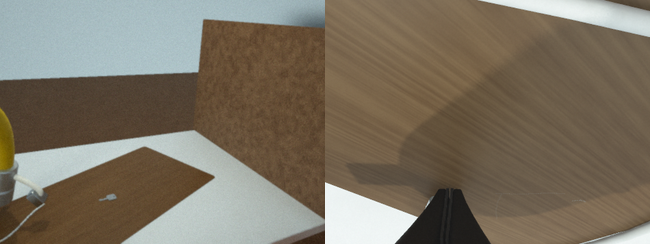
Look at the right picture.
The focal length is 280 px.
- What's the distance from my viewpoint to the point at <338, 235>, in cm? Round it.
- The depth is 16cm.
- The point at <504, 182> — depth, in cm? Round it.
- Looks like 11cm.
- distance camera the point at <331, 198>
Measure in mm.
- I'd say 126mm.
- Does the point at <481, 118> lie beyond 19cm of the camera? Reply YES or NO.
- NO
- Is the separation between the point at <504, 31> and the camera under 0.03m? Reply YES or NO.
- NO
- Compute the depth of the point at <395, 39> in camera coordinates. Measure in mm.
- The point at <395, 39> sits about 67mm away.
